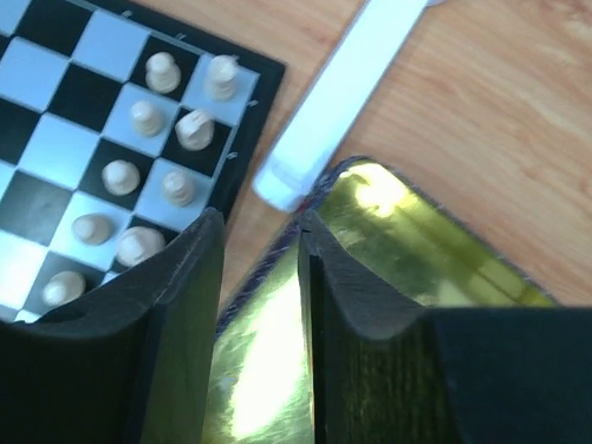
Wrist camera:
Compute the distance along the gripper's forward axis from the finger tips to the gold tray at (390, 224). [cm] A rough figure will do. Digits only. 8
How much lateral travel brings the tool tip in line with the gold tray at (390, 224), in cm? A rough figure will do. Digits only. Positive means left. -7
